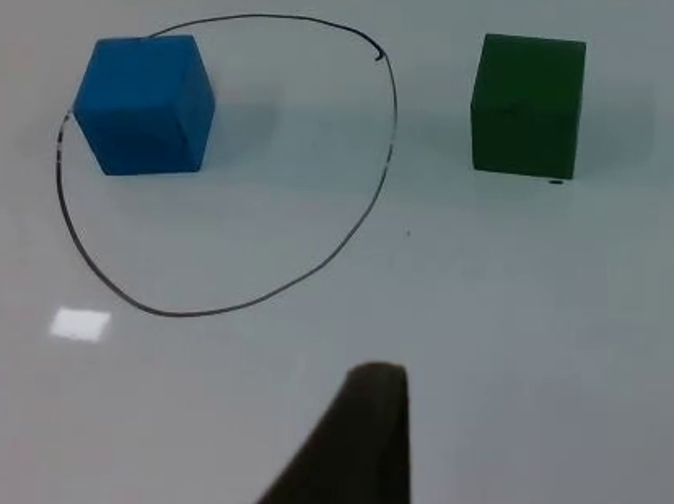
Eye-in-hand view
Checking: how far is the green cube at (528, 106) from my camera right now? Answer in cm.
45.1cm
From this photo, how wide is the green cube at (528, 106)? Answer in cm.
5.0cm
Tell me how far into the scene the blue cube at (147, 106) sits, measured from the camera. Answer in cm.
46.7cm
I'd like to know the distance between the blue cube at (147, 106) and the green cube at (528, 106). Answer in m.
0.178m
